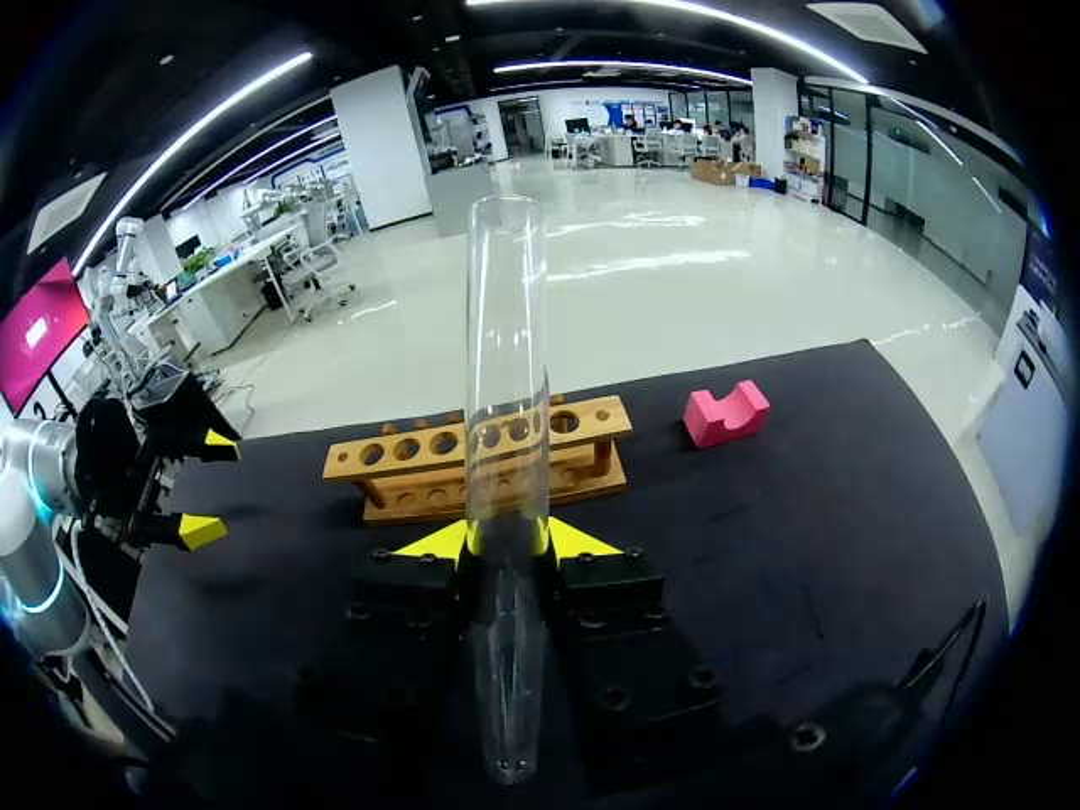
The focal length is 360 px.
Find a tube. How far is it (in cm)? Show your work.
Pixel: (508, 471)
Endpoints: (466, 490), (549, 490)
Apparent size = 549 - 466 = 83 px
Actual size: about 2.5 cm
Distance from the camera = focal length * actual size / apparent size = 360 * 2.5 / 83 = 10.8 cm
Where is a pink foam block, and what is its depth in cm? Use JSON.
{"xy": [733, 417], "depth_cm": 30.6}
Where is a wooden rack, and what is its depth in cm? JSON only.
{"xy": [395, 459], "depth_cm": 24.9}
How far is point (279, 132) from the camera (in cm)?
357.4
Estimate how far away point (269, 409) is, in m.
1.792
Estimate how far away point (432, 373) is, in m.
1.803
